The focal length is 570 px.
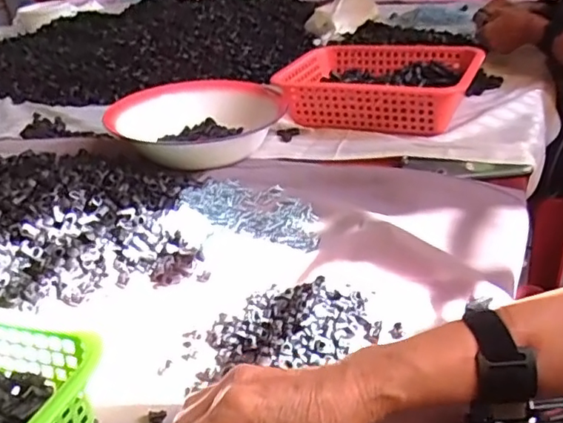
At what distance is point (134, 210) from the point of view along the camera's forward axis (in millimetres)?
701

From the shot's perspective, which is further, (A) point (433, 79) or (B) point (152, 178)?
(A) point (433, 79)

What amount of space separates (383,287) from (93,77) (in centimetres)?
96.0

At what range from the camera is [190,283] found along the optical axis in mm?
601

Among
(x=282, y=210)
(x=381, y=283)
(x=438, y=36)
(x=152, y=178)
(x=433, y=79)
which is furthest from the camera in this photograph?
(x=438, y=36)

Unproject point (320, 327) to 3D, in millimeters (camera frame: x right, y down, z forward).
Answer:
(35, 103, 498)

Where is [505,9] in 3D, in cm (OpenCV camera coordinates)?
(48.1, -43.2, 121.2)

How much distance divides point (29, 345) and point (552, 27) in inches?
44.79

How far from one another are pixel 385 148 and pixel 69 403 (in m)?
0.577

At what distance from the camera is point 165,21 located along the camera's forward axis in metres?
1.374

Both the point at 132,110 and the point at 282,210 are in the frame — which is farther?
the point at 132,110

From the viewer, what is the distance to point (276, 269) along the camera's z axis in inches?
23.27

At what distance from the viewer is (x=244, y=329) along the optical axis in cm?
50.4

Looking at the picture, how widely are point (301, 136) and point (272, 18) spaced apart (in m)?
0.650

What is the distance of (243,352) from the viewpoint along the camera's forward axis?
48.5 cm

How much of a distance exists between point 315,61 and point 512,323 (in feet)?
2.835

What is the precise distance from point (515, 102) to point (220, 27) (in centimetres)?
69.3

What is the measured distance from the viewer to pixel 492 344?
0.342 meters

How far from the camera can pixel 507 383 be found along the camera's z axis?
340mm

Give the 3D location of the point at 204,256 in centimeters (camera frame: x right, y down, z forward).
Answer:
(-8.4, 5.0, 63.2)

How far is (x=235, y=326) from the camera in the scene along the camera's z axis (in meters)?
0.514

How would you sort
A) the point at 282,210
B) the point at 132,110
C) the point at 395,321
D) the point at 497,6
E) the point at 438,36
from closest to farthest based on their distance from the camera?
the point at 395,321 < the point at 282,210 < the point at 132,110 < the point at 497,6 < the point at 438,36
